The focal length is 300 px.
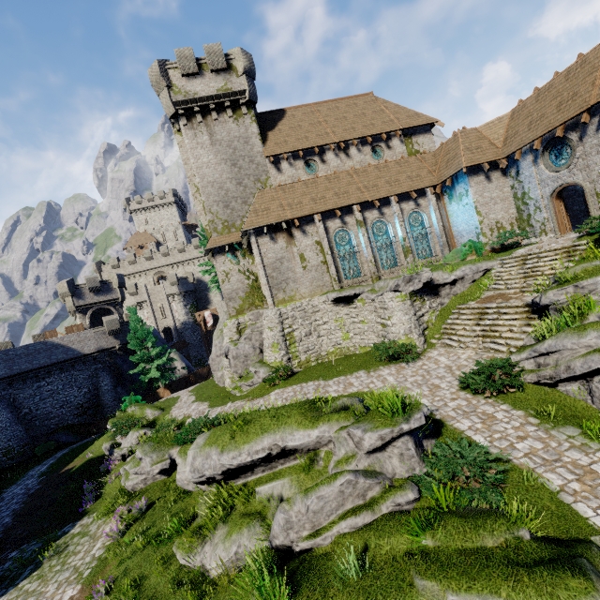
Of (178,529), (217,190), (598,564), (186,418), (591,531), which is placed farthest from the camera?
(217,190)

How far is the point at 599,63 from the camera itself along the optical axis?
594 inches

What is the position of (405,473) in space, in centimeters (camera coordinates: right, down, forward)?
(273, 451, 778)

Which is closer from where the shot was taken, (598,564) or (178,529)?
(598,564)

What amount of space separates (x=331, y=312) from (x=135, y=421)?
14969 mm

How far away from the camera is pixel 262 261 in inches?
828

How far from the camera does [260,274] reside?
2108cm

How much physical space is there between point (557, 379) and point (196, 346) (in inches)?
2071

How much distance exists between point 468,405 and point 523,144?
57.1 feet

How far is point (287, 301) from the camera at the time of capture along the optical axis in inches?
842

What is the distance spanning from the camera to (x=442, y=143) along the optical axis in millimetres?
24328

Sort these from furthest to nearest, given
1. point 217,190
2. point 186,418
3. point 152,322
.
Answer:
point 152,322 → point 217,190 → point 186,418

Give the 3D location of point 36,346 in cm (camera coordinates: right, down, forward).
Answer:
(-2687, 473, 3055)

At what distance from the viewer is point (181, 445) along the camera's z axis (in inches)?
591

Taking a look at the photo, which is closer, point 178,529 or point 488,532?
point 488,532

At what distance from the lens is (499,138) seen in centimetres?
2089

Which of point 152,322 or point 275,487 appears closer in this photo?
point 275,487

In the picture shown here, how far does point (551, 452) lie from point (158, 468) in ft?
50.0

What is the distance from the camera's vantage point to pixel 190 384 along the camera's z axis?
34000 millimetres

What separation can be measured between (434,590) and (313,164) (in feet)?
84.5

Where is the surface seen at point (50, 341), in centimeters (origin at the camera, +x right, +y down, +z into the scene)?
(-2604, 435, 3127)

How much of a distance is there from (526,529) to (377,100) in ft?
106

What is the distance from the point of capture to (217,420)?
14227 mm
